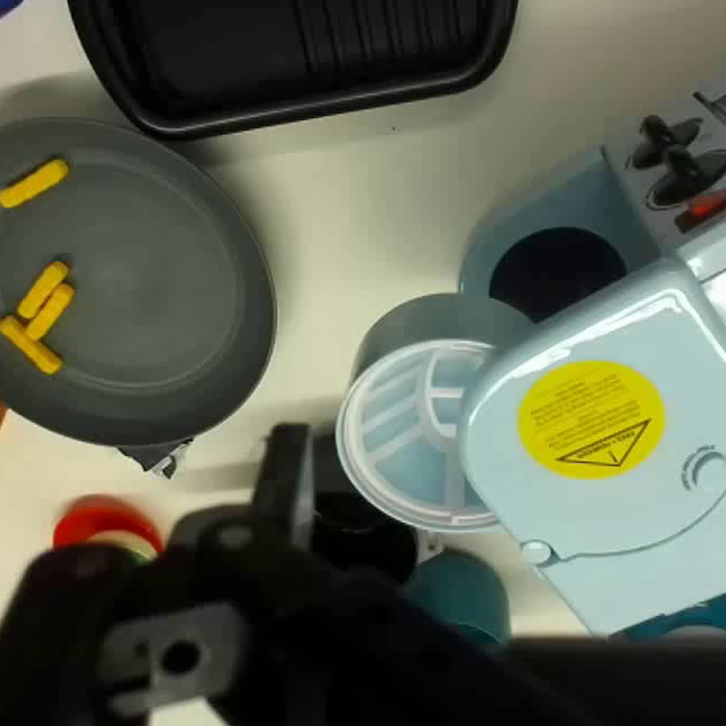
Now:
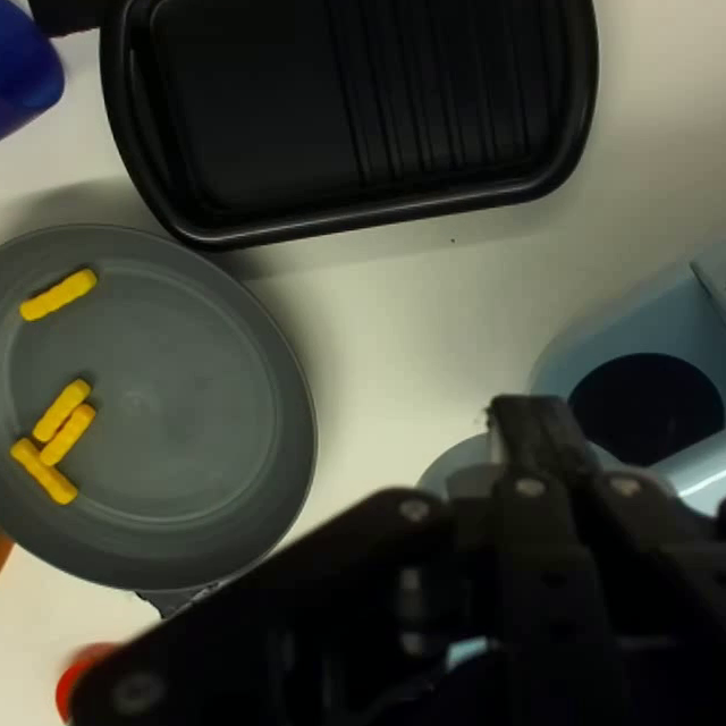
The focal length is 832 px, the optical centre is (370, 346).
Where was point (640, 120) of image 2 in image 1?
[559, 16]
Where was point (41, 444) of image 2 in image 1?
[26, 320]
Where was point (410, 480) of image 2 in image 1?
[361, 345]
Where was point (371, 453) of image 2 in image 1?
[324, 320]
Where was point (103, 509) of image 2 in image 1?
[86, 377]
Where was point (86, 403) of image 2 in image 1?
[65, 282]
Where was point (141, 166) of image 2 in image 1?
[105, 62]
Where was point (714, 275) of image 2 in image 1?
[616, 158]
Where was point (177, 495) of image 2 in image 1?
[153, 363]
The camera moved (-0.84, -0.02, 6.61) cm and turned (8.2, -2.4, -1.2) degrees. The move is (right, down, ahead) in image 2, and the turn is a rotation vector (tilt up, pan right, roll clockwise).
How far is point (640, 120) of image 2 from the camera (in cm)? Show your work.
Match in image 1: (559, 16)
Lens distortion: small
Corrected for the turn = (559, 16) rotated by (-8.2, 2.4, 1.2) degrees = (592, 149)
Shift in x = 592 − 640 = -48 px
Pixels from centre = 592 − 370 = 222 px
Depth = (focal length × move right − pixels from centre × move ahead) ÷ shift = (832 × (-0.84) − 222 × 6.61) ÷ (-48) = (-698.88 − 1467.42) ÷ (-48) = -2166.3 ÷ (-48) = 45.1 cm
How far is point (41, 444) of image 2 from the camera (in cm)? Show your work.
Match in image 1: (26, 320)
Lens distortion: small
Corrected for the turn = (26, 320) rotated by (-8.2, 2.4, 1.2) degrees = (64, 432)
Shift in x = 64 − 41 = 23 px
Pixels from centre = 64 − 370 = -306 px
Depth = (focal length × move right − pixels from centre × move ahead) ÷ shift = (832 × (-0.84) − (-306) × 6.61) ÷ 23 = (-698.88 − (-2022.66)) ÷ 23 = 1323.78 ÷ 23 = 57.6 cm
